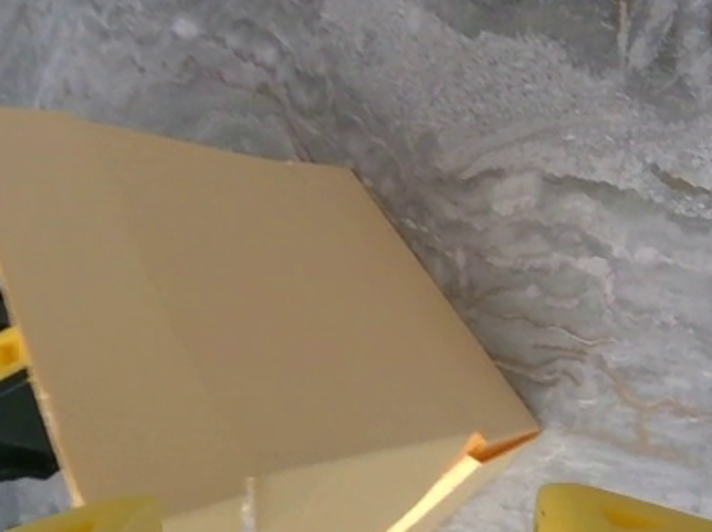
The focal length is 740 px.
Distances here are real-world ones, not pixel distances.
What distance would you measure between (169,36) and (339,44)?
0.173 meters

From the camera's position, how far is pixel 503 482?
0.968 ft

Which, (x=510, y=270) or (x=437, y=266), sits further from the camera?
(x=437, y=266)

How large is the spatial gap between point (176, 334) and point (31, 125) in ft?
0.289

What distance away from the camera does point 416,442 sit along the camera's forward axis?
0.229 metres

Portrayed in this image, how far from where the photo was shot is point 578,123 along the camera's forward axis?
10.32 inches

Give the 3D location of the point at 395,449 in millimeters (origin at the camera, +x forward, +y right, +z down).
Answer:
(221, 12, 55)

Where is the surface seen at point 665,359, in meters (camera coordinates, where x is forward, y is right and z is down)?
(0.243, 0.101, 0.030)

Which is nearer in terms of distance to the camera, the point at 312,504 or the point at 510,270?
the point at 312,504

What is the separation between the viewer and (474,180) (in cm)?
29.7

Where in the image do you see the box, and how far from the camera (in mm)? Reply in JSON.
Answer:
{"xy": [225, 323], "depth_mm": 216}

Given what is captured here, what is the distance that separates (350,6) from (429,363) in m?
0.180

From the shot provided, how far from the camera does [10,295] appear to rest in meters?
0.178

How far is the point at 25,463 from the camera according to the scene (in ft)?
0.907

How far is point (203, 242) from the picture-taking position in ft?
0.783

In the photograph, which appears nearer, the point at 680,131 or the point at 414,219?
the point at 680,131

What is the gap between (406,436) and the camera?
0.227 metres

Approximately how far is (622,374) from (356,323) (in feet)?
0.304
